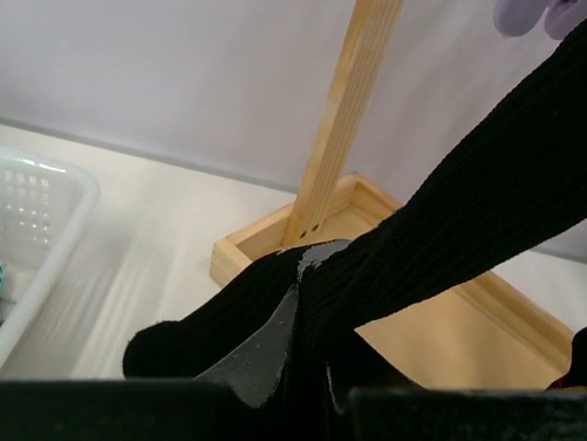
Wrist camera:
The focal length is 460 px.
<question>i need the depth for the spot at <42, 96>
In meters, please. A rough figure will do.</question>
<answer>0.60 m.</answer>
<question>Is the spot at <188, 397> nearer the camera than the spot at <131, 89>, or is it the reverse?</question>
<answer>The spot at <188, 397>.</answer>
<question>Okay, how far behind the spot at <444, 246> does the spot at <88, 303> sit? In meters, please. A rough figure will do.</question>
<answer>0.35 m.</answer>
